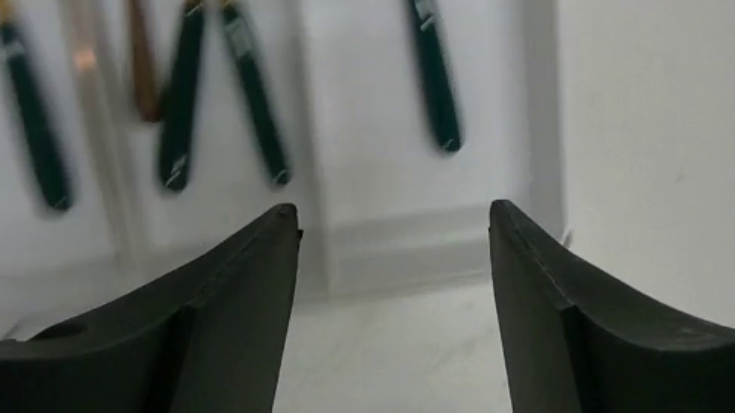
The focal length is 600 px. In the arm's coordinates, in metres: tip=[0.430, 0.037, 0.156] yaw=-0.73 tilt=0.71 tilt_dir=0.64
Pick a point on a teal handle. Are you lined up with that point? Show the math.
Teal handle: pixel (46, 159)
Spot straight below the gripper: (356, 131)
Offset right in the picture ≈ -0.128 m
Offset up in the picture ≈ -0.006 m
Picture right, in the arm's axes = (cos(yaw), sin(yaw)) = (cos(-0.73), sin(-0.73)) = (0.745, -0.667)
Picture up, in the arm's axes = (-sin(yaw), cos(yaw)) = (0.667, 0.745)
Move = offset right × picture right + offset up × picture up = -0.128 × (0.745, -0.667) + (-0.006) × (0.667, 0.745) = (-0.099, 0.081) m
Target = tip + move = (0.430, 0.037) + (-0.099, 0.081) = (0.331, 0.118) m
Length of the move = √((-0.099)² + 0.081²) = 0.128 m
Lined up (within 0.02 m)? 0.128 ≥ 0.02, so no
